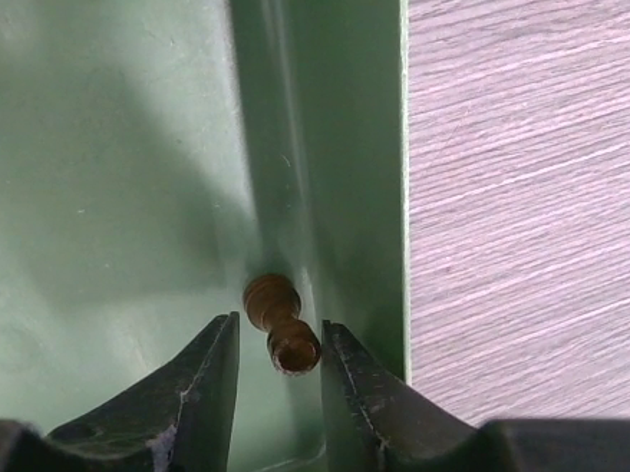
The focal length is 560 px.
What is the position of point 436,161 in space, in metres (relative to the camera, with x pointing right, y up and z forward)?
(0.037, 0.022, 0.174)

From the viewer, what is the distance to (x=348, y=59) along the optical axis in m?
0.12

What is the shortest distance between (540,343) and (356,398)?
15.6 centimetres

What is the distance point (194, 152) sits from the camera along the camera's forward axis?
0.15 metres

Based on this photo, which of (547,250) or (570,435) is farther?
(547,250)

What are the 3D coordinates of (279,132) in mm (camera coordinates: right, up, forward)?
(-10, 28, 152)

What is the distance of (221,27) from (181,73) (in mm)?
15

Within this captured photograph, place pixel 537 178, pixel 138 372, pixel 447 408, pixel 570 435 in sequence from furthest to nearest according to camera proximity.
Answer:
pixel 447 408
pixel 537 178
pixel 138 372
pixel 570 435

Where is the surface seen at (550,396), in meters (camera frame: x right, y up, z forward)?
(0.100, -0.068, 0.238)

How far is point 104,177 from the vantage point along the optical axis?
5.52 inches

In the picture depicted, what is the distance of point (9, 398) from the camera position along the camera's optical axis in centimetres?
15.3

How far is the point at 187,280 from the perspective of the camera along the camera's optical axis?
0.520ft

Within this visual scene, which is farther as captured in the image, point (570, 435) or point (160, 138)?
point (160, 138)

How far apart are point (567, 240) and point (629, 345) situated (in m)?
0.07

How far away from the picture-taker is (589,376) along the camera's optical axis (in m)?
0.24

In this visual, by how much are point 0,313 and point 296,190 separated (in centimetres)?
8.6

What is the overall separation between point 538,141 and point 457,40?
0.05m

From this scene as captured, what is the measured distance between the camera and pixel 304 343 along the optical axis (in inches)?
5.49

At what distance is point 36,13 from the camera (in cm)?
12.3

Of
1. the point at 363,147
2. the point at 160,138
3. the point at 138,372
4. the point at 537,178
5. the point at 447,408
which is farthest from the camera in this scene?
the point at 447,408

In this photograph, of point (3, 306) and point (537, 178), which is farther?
point (537, 178)

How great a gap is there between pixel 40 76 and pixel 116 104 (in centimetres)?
1.8

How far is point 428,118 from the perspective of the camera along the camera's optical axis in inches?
6.57
